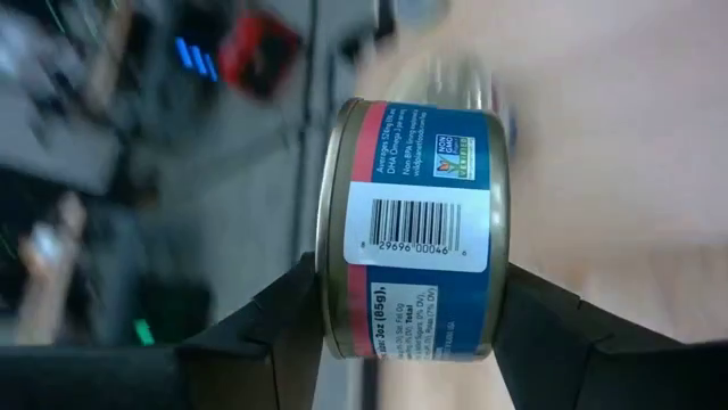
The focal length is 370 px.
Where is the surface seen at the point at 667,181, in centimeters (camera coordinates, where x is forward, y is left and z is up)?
(17.2, -14.2, 1.3)

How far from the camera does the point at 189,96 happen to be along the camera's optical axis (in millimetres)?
2988

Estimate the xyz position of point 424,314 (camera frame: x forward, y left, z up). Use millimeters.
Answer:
(89, -14, -26)

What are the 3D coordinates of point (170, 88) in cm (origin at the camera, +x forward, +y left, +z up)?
(280.3, 151.2, 92.4)

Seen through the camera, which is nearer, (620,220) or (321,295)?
(321,295)

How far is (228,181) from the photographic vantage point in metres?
2.758

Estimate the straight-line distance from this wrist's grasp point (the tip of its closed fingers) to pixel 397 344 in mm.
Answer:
21

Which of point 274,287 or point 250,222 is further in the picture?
point 250,222

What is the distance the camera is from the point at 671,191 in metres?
0.170

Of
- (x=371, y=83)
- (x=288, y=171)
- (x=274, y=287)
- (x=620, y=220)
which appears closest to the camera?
(x=274, y=287)

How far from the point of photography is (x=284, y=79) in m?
2.522

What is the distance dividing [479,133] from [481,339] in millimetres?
51

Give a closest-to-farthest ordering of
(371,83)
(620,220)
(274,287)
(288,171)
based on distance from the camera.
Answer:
(274,287) < (620,220) < (371,83) < (288,171)

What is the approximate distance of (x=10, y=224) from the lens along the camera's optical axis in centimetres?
235.6

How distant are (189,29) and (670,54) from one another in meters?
3.339

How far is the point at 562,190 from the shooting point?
0.666 ft

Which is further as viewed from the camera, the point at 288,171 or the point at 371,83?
the point at 288,171

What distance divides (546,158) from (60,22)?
354.1 centimetres

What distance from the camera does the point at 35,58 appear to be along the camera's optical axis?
2530mm

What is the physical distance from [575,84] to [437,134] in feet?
0.563

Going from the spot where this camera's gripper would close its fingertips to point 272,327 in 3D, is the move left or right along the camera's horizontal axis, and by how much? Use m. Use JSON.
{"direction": "left", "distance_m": 0.027}

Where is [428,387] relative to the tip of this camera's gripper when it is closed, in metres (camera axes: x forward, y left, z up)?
(0.281, -0.055, -0.171)

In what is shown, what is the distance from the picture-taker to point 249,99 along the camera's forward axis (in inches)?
106.55

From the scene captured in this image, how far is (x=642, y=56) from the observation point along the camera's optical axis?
195 mm

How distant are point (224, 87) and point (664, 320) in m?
3.054

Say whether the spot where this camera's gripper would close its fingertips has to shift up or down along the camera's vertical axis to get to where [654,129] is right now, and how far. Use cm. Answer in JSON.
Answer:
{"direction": "up", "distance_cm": 5.9}

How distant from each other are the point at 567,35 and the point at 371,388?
1.324 ft
